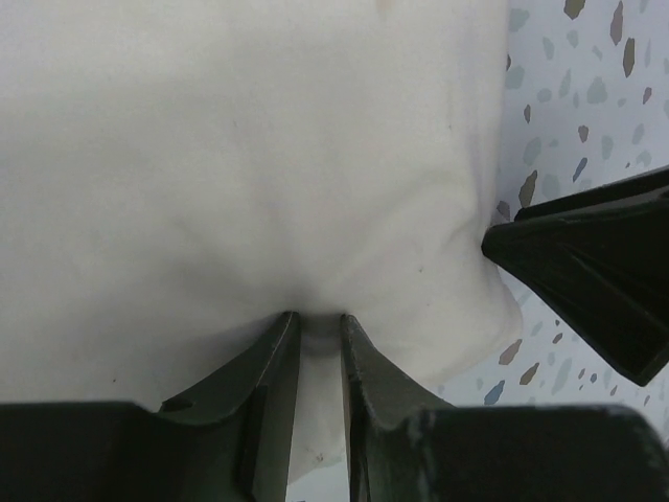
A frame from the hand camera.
I'd like the distance from the camera to pixel (393, 271). In m, please. Just the number.
Answer: 0.158
For this image, determine the depth of pixel (236, 179). In m, please. Just the number.
Answer: 0.120
Looking at this photo, what's the depth of pixel (10, 266) (m)? Just the number.
Answer: 0.100
Is pixel (461, 436) more than 0.07 meters from where the picture was taken?
Answer: no
